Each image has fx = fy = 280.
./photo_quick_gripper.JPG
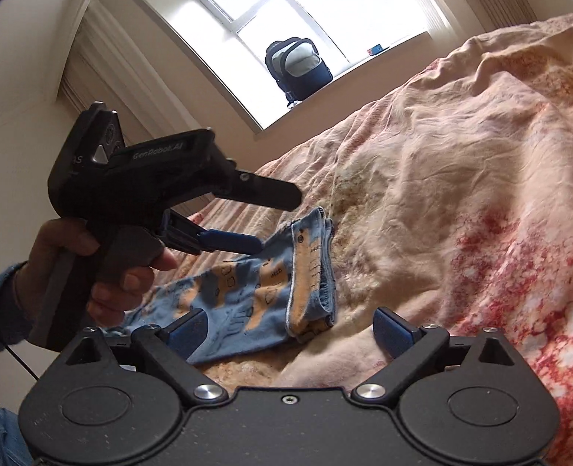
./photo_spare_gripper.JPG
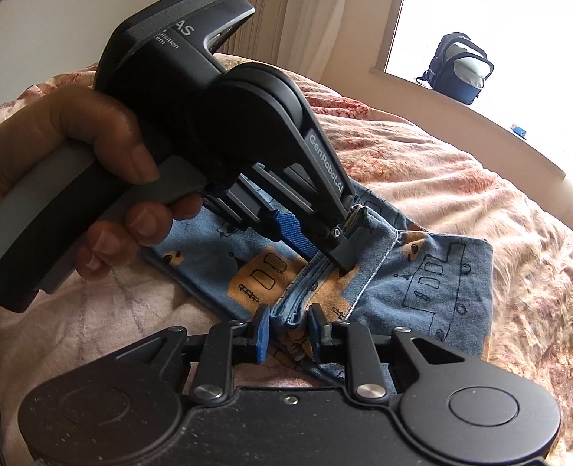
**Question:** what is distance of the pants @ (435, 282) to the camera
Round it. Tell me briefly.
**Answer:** Roughly 18cm.

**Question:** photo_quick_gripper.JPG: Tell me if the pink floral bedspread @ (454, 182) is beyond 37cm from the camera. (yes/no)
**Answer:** No

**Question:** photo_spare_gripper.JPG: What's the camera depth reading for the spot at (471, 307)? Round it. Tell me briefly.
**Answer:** Roughly 16cm from the viewpoint.

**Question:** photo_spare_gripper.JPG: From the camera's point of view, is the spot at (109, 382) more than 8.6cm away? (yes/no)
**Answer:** No

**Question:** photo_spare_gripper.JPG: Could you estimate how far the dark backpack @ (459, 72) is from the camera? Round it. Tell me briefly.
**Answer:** I'd estimate 115cm.

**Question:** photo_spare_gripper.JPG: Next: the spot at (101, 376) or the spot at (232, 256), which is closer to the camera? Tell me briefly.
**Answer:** That's the spot at (101, 376).

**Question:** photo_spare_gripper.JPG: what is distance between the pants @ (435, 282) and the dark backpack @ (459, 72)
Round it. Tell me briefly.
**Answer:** They're about 162cm apart.

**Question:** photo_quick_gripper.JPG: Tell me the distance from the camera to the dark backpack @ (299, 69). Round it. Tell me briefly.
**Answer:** I'd say 150cm.

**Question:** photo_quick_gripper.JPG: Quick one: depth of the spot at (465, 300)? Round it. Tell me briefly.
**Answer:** It's 11cm away.

